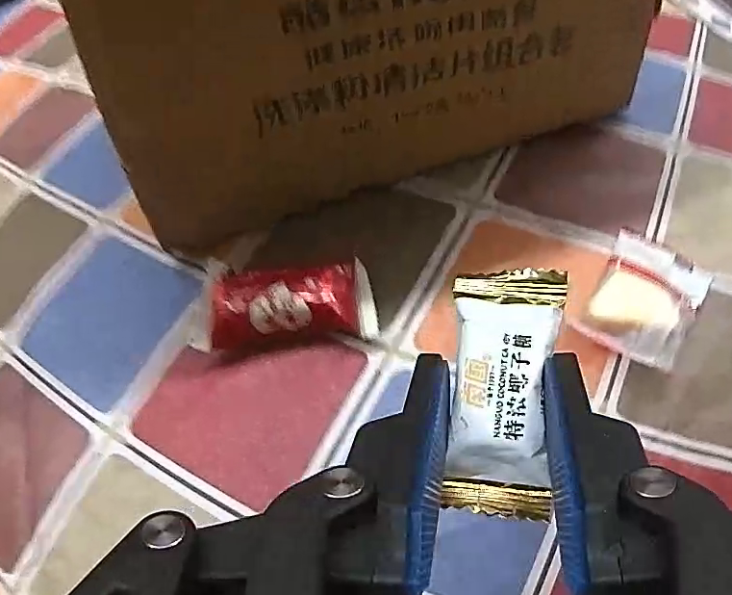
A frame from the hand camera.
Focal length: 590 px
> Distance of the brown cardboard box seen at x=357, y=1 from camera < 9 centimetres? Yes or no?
No.
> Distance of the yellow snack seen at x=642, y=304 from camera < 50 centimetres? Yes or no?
Yes.
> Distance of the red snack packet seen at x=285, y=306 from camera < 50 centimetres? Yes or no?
Yes.
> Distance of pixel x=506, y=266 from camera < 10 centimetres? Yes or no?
No.
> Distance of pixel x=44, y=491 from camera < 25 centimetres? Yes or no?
Yes.
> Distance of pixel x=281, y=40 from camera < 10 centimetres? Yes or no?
No.
